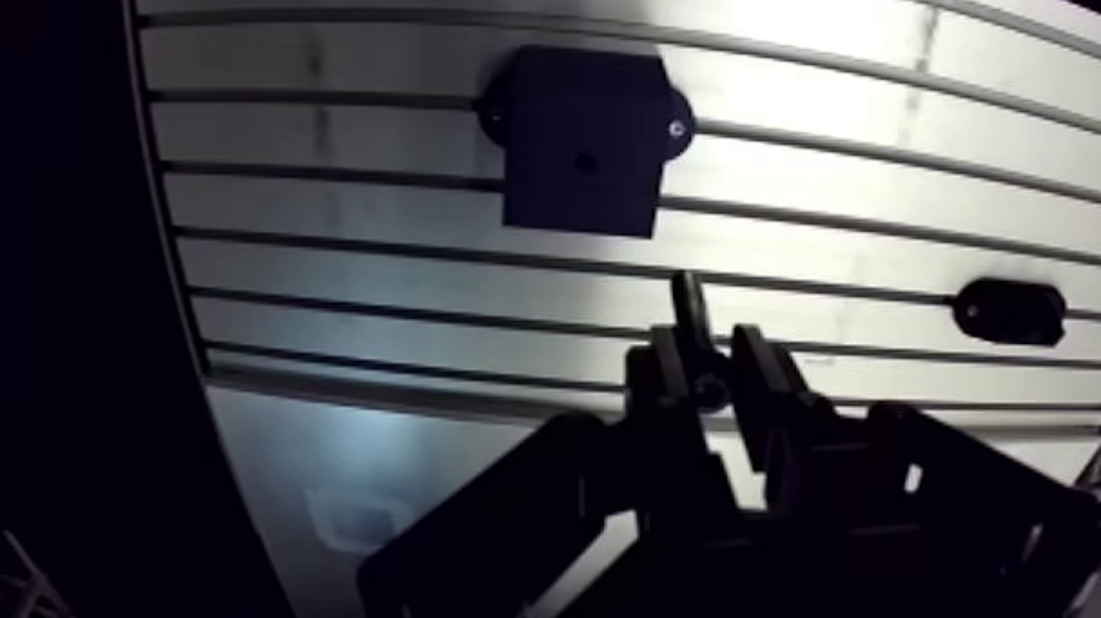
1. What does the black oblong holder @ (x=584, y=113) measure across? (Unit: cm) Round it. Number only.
11
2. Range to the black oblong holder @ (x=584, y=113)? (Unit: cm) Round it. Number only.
31
